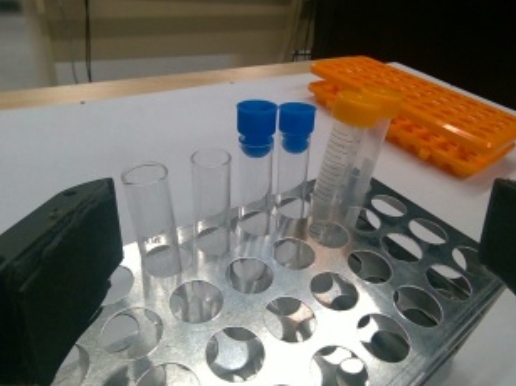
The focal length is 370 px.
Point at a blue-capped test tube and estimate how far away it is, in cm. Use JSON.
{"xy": [296, 111], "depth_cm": 15.6}
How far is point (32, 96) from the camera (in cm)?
44.4
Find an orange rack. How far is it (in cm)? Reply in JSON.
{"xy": [458, 131], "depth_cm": 36.6}
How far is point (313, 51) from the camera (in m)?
1.657
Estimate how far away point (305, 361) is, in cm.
11.6
